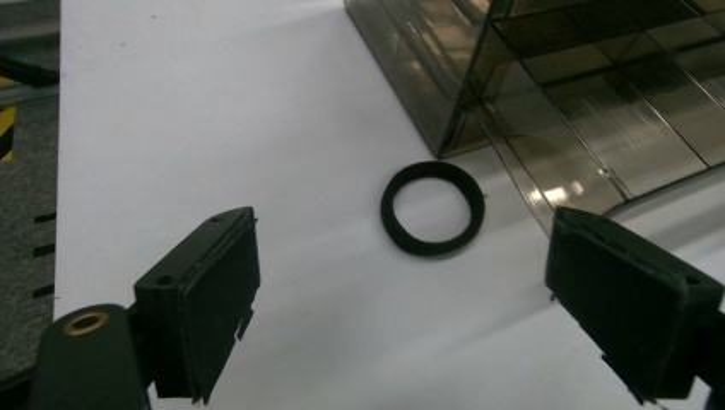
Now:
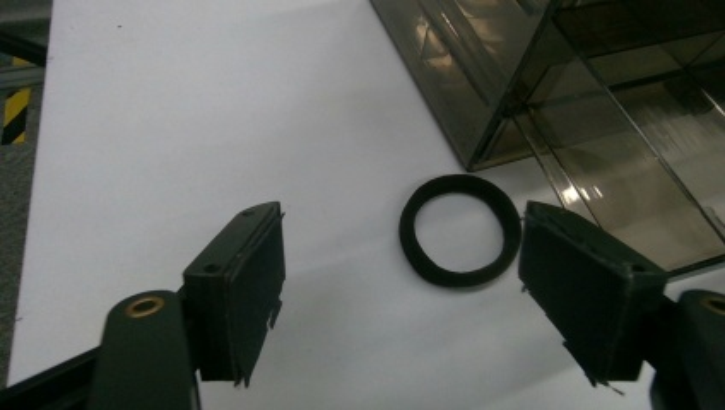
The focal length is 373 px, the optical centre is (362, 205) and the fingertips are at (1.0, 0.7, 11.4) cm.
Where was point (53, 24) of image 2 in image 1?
[63, 44]
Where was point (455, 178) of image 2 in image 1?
[427, 165]
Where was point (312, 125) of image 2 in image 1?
[299, 125]
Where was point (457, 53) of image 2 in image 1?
[423, 58]
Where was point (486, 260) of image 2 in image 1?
[456, 231]
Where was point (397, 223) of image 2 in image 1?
[378, 205]
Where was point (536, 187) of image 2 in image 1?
[498, 171]
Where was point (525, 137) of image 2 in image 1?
[483, 128]
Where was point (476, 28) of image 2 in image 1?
[438, 36]
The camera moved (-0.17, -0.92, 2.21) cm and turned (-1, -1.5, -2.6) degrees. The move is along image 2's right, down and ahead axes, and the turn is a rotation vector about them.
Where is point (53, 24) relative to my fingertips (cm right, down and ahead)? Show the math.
Same point in image 1: (63, 44)
Lens distortion: small
Without the rotation = (63, 44) rotated by (1, 1.5, 2.6) degrees = (84, 26)
Shift in x = 84 - 53 = 31 px
Pixels from centre = 84 - 362 = -278 px
Depth = (focal length * move right - pixels from centre * move ahead) / shift = (373 * (-0.17) - (-278) * 2.21) / 31 = (-63.41 - (-614.38)) / 31 = 550.97 / 31 = 17.8 cm
Right of the camera: about -14.9 cm
Down from the camera: about -8.7 cm
Offset = (right, down, depth) - fingertips = (-14.9, -8.7, 17.8) - (1.0, 0.7, 11.4) = (-15.9, -9.4, 6.4) cm
Between the fingers? no
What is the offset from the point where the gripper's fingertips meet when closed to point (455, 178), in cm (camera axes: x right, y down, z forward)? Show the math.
Same point in image 1: (427, 165)
Lens distortion: small
Without the rotation = (427, 165) rotated by (1, 1.5, 2.6) degrees = (439, 161)
Shift in y = 161 - 178 = -17 px
Pixels from centre = 161 - 205 = -44 px
Depth = (focal length * move down - pixels from centre * move ahead) / shift = (373 * (-0.92) - (-44) * 2.21) / (-17) = (-343.16 - (-97.24)) / (-17) = -245.92 / (-17) = 14.5 cm
Right of the camera = (x - centre x) * depth / focal length = (455 - 362) * 14.5 / 373 = 3.6 cm
Down from the camera = (y - centre y) * depth / focal length = (178 - 205) * 14.5 / 373 = -1.0 cm
Offset = (right, down, depth) - fingertips = (3.6, -1.0, 14.5) - (1.0, 0.7, 11.4) = (2.6, -1.7, 3.1) cm
Between the fingers? no
